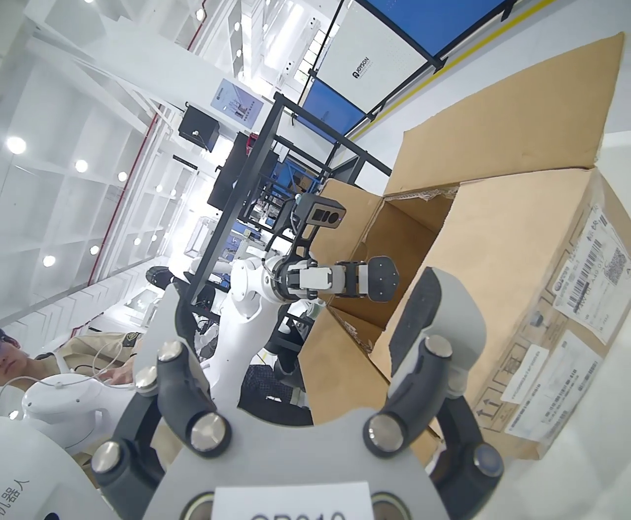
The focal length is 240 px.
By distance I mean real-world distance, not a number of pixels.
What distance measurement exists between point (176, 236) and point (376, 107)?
16.073 feet

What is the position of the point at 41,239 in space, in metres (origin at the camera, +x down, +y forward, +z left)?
(-0.337, 3.629, 4.307)

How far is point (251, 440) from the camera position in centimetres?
5.7

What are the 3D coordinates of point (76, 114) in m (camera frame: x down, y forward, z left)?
(-2.311, 3.486, 3.659)

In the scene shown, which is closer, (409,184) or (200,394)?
(200,394)

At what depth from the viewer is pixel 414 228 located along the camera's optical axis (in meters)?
0.47

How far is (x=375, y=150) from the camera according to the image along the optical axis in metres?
2.82

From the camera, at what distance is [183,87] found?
343.7 cm

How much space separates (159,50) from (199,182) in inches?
94.27

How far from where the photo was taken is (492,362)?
0.17 metres

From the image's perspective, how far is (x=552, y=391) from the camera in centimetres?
18.8

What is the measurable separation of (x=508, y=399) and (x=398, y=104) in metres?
3.48

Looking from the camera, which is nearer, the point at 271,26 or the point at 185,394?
the point at 185,394

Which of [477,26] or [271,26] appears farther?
[271,26]

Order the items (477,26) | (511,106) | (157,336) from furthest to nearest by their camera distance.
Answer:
(477,26)
(511,106)
(157,336)

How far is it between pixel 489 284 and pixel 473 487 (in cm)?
17.5

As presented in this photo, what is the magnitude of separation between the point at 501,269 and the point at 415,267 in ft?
1.00

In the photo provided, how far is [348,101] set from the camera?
10.681 ft

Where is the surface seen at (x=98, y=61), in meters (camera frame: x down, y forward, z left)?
(-2.856, 3.079, 2.983)

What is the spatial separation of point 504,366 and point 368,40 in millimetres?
3245

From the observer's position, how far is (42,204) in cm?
347.6

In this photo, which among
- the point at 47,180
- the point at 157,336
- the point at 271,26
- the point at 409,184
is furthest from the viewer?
the point at 271,26

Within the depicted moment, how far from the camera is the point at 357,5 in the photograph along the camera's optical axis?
2.03 meters
